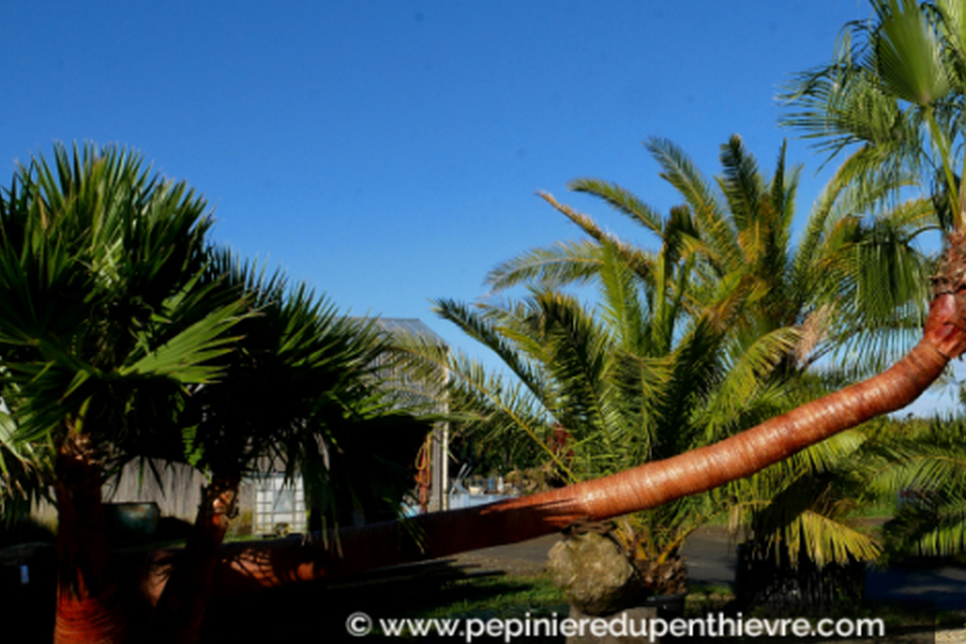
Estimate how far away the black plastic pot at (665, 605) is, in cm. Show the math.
Edges: (642, 604), (685, 599)
Real size ≈ 36.6 cm
Size in pixels = √((685 - 642)² + (604 - 599)²) = 43 px
Focal length ≈ 940 px
Depth = focal length × real size / size in pixels = 940 × 36.6 / 43 = 800.1 cm
